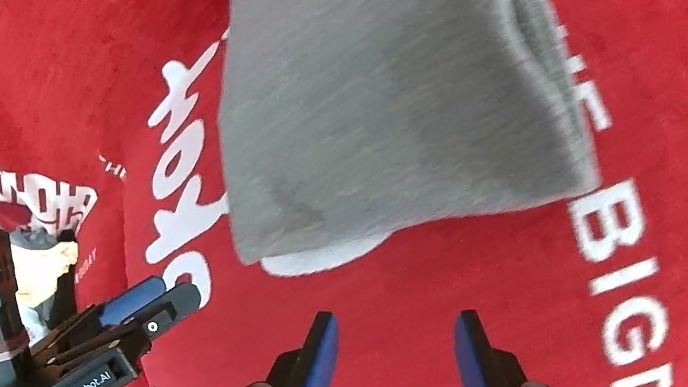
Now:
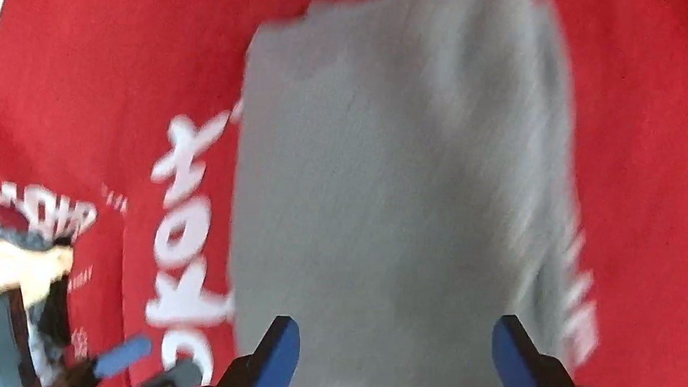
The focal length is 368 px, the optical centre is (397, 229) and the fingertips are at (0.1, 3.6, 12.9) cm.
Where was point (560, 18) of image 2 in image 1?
out of view
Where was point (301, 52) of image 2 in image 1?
out of view
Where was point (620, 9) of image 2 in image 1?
out of view
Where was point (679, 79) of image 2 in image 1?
out of view
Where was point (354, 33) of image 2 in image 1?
out of view
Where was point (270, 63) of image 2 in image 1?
out of view
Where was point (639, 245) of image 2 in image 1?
[623, 25]
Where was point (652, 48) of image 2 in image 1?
out of view
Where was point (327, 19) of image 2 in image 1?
out of view
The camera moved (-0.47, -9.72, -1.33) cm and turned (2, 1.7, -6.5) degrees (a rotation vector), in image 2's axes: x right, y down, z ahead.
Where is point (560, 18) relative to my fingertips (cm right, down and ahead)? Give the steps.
In image 1: out of view, so can't triangulate
Depth ≈ 20.5 cm
Right of the camera ≈ 11.2 cm
Down from the camera ≈ -14.6 cm
From the fingertips = (right, down, depth) − fingertips = (11.2, -14.6, 20.5) − (0.1, 3.6, 12.9) = (11.1, -18.2, 7.6) cm
Is that point where the fingertips would close? no
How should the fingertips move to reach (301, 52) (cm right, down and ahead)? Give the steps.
In image 1: out of view, so can't triangulate
Depth ≈ 25.5 cm
Right of the camera ≈ -7.4 cm
Down from the camera ≈ -13.7 cm
From the fingertips = (right, down, depth) − fingertips = (-7.4, -13.7, 25.5) − (0.1, 3.6, 12.9) = (-7.5, -17.3, 12.6) cm
Is that point where the fingertips would close? no
